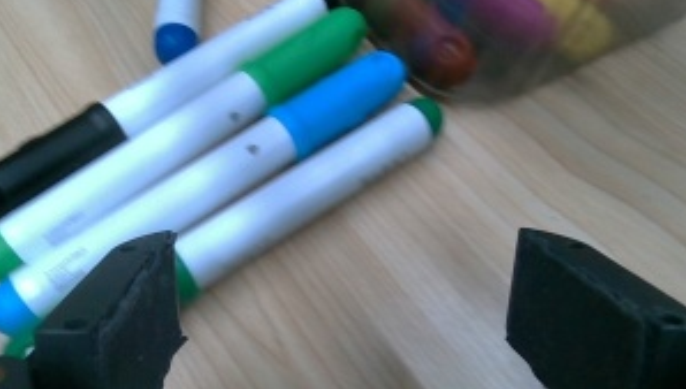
Camera distance of the spot at x=84, y=252? Tell me briefly.
Answer:
Maybe 4.6 inches.
Estimate depth: the spot at x=438, y=130. Tell me briefly.
Answer:
I'd say 6.1 inches.
Need the closer of the spot at x=272, y=295 and the spot at x=369, y=19 to the camera. Tell me briefly.
Answer:
Pretty sure it's the spot at x=272, y=295.
Estimate the camera's range to the spot at x=10, y=194. Tell me briefly.
Answer:
The camera is 4.9 inches from the spot at x=10, y=194.
Can you tell how far the spot at x=652, y=240 is from the camera? Tell me briefly.
Answer:
About 6.1 inches from the camera.
I'd like the distance from the camera to the spot at x=286, y=40. Tell me briefly.
Answer:
Looks like 6.3 inches.
I want to know how far the spot at x=10, y=194 is from the spot at x=369, y=19. Tell me briefly.
Answer:
4.9 inches
Tell me how far it is between the spot at x=286, y=40 and the spot at x=84, y=252. Tell me briefly.
Answer:
Best guess: 3.5 inches.
